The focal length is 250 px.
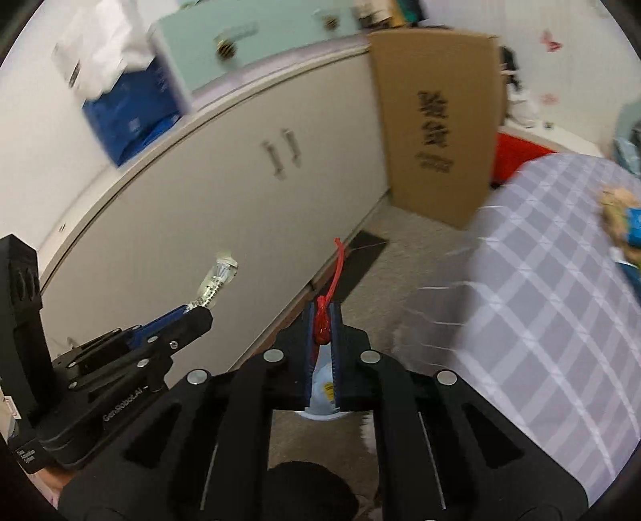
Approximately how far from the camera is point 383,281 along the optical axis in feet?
3.310

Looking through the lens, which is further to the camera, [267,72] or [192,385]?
[267,72]

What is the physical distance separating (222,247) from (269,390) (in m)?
0.608

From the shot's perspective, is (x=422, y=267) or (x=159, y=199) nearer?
(x=159, y=199)

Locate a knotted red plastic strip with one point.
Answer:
[323, 327]

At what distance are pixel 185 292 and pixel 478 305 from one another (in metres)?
0.649

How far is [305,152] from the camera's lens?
27.64 inches

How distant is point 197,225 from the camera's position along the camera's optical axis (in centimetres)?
53.7

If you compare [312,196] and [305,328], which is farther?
[312,196]

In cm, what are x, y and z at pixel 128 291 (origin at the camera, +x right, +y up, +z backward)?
(-45.8, -10.1, -44.8)

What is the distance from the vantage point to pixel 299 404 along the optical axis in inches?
2.58

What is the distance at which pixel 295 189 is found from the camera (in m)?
0.736

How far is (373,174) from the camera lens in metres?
1.032

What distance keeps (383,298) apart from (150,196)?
87.6cm

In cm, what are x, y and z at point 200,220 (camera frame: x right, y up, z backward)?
(-29.1, 6.8, -53.7)

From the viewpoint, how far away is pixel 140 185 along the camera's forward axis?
392 mm

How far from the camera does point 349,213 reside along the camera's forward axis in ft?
3.318

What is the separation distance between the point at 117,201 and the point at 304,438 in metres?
0.877

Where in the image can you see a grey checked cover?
[541,301]
